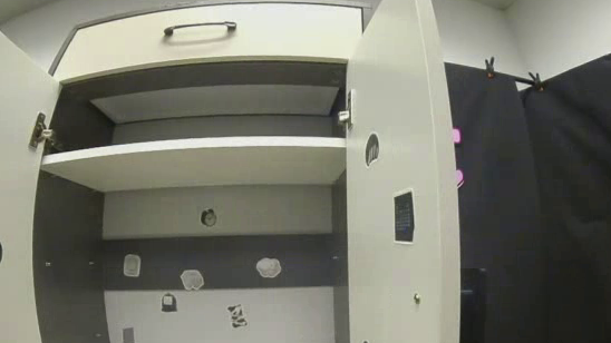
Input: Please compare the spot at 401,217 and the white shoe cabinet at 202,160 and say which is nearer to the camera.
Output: the spot at 401,217
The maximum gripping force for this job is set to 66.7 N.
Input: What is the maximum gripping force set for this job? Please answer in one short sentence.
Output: The maximum gripping force is 66.7 N.
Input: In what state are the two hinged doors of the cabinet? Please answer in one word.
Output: Open
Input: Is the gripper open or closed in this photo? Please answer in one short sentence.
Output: The gripper is not visible in this photo, so its state cannot be determined.
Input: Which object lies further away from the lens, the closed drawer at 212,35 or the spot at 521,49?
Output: the spot at 521,49
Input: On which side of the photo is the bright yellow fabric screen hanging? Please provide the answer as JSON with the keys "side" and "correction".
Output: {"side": "right", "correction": "The hanging fabric screen is black, not bright yellow."}
